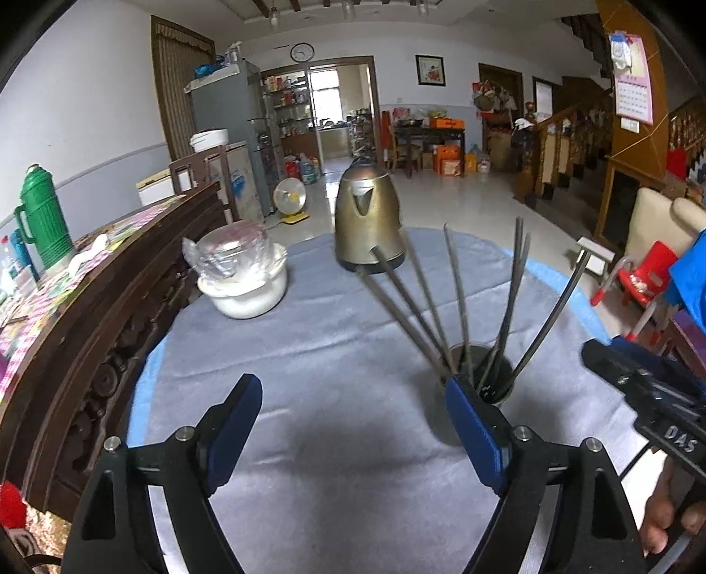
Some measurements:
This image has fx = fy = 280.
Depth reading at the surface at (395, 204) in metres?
around 0.573 m
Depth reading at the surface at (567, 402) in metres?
around 0.284 m
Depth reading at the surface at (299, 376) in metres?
around 0.400 m
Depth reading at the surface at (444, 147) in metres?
around 3.647 m
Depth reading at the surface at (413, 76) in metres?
around 3.394 m
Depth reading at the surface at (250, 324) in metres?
around 0.510 m
